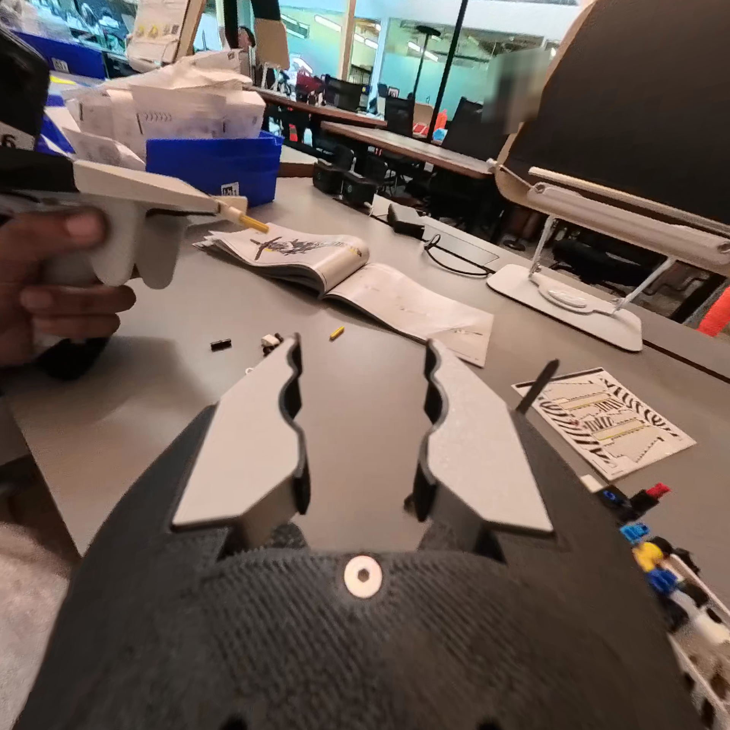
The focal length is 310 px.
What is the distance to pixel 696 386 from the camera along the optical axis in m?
0.373

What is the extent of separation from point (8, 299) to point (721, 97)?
619 mm

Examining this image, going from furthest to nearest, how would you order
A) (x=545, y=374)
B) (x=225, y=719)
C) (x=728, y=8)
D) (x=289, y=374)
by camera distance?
(x=728, y=8)
(x=545, y=374)
(x=289, y=374)
(x=225, y=719)

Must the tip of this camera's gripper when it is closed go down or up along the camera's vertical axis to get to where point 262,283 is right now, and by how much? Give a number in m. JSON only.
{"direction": "up", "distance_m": 0.079}

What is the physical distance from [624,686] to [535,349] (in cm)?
36.9

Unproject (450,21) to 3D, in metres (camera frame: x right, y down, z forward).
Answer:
(1.326, -5.344, 4.759)

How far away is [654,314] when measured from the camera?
1.769ft

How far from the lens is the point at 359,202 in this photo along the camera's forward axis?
670mm

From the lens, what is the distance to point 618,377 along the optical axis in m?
0.352

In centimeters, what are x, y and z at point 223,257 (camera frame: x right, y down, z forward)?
(-17.5, -13.2, 37.8)

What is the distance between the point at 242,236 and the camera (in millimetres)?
410

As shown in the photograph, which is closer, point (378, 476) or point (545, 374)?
point (545, 374)

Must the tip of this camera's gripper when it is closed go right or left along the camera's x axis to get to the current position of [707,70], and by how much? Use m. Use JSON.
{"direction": "right", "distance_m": 0.349}

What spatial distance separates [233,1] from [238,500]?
1.798 metres

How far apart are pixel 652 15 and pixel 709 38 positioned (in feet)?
0.211

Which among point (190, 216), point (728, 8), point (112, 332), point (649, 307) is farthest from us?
point (649, 307)

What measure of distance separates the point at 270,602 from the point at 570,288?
64.2 centimetres

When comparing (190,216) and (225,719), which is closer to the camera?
(225,719)

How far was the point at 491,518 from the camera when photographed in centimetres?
6.2

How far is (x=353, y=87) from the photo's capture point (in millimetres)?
2646

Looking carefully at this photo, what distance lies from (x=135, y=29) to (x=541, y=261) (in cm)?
338.8

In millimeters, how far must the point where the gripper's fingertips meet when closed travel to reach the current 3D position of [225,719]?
130

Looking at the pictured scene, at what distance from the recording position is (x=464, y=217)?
6.616 feet

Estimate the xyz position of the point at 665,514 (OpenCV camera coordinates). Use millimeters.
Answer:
(216, 107, 220)

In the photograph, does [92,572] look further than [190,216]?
No

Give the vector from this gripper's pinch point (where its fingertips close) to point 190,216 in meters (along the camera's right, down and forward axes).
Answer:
(-0.106, -0.075, 0.033)

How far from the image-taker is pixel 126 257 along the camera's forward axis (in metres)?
0.167
